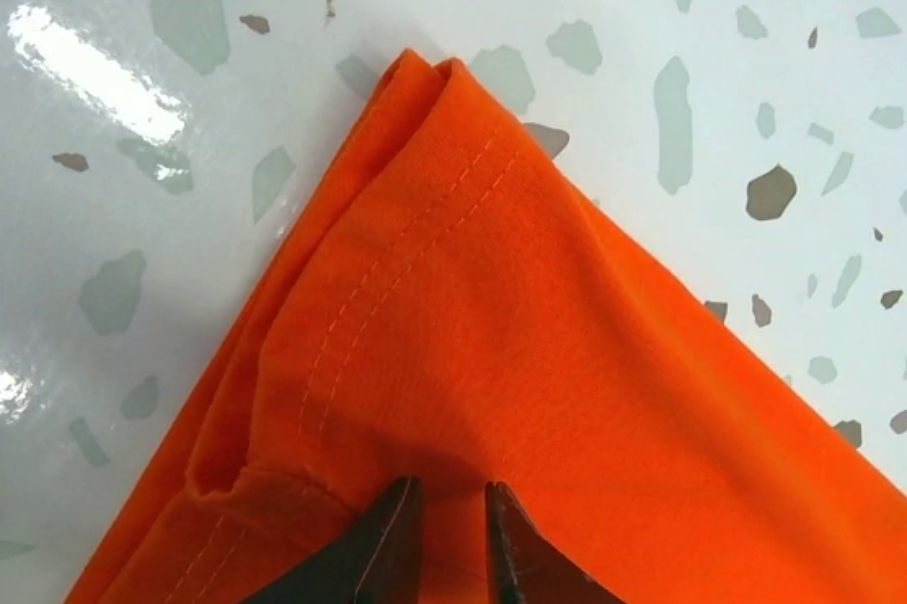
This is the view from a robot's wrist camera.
Operator: What's the forward offset of the orange t-shirt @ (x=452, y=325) from the fingertips along the tool axis?
(A) 7 millimetres (B) 62 millimetres (C) 14 millimetres (D) 29 millimetres
Robot: D
Operator: does the gripper's pointing line pass within 40 millimetres of the orange t-shirt
(A) Yes (B) No
Robot: A
